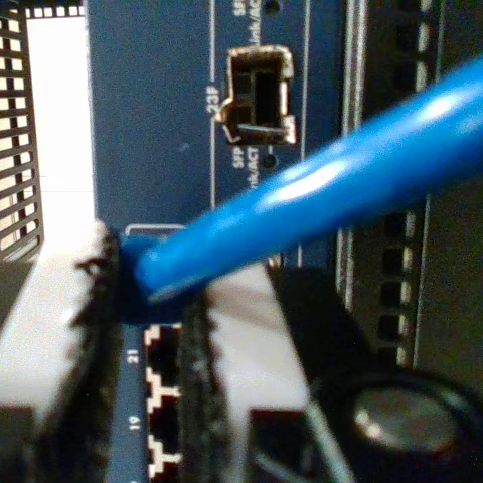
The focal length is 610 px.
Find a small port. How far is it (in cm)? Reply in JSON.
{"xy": [254, 115], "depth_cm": 10.7}
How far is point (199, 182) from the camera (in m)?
0.112
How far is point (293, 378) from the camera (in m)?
0.067
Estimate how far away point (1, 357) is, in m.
0.069
